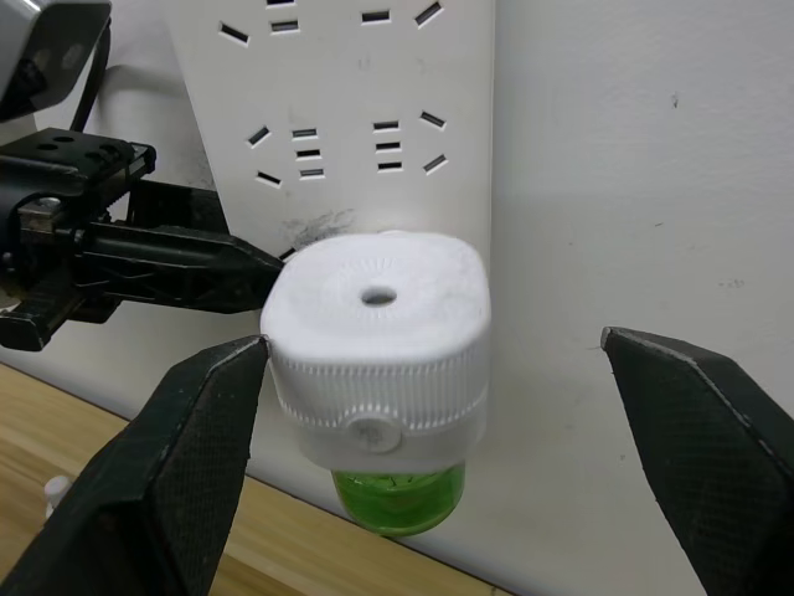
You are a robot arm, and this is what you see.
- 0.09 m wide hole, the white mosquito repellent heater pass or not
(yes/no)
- Yes.
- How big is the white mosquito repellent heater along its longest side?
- I'd put the white mosquito repellent heater at 0.091 m.
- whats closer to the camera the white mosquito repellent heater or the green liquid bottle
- The white mosquito repellent heater is closer.
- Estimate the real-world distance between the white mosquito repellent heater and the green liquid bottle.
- Just about 0.061 m.
